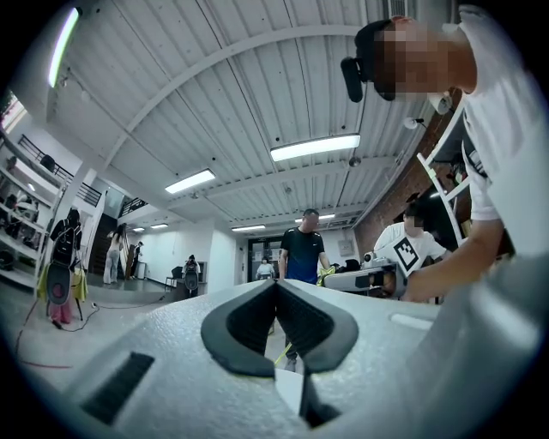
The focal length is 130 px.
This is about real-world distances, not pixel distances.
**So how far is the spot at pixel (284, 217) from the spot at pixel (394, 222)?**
312 centimeters

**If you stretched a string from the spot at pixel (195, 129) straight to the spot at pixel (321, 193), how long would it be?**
313 centimeters

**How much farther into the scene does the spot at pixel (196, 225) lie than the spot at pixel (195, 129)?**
264 centimeters

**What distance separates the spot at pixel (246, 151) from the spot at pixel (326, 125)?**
136 centimeters

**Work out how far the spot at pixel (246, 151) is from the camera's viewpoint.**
206 centimeters

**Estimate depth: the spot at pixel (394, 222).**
197 centimeters

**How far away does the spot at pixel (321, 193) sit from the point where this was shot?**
336 centimeters

